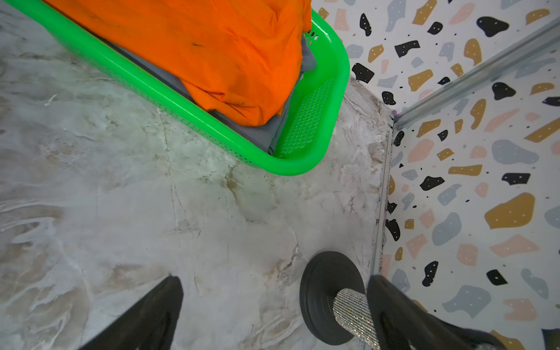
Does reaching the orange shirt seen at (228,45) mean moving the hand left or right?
left
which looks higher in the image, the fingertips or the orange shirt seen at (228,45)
the orange shirt seen at (228,45)
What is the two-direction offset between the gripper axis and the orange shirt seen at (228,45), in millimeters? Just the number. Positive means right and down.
[-64, -113]
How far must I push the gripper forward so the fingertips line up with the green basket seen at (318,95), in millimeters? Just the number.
277
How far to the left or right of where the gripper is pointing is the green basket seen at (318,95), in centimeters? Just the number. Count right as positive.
6.5
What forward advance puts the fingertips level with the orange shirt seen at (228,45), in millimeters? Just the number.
234
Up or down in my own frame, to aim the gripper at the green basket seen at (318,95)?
up
